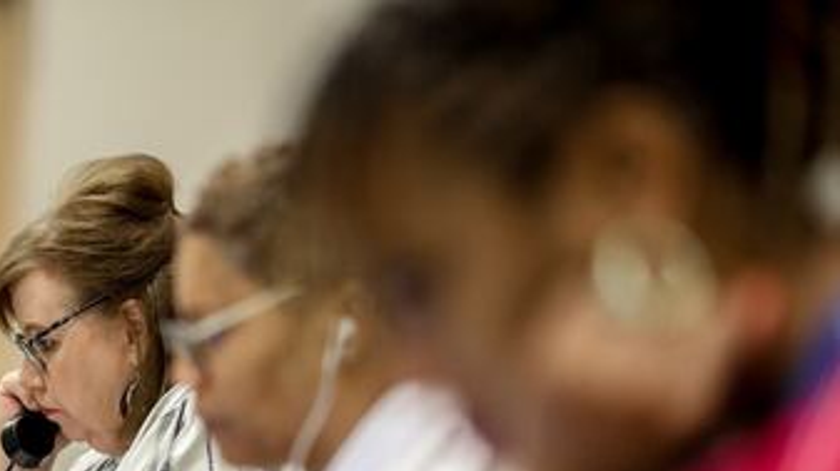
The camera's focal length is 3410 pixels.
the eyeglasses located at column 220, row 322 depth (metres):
2.51
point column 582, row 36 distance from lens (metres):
1.76
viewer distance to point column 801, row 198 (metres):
1.76
